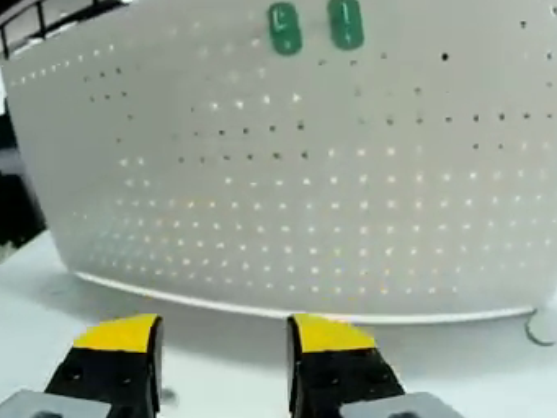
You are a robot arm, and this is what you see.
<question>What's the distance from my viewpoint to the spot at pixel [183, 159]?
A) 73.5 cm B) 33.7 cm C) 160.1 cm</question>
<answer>B) 33.7 cm</answer>
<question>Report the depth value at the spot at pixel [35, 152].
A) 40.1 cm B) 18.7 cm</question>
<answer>A) 40.1 cm</answer>
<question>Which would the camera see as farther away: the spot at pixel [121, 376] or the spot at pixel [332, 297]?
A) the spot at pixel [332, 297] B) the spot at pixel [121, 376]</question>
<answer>A) the spot at pixel [332, 297]</answer>
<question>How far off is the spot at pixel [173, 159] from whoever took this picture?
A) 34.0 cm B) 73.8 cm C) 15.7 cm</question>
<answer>A) 34.0 cm</answer>
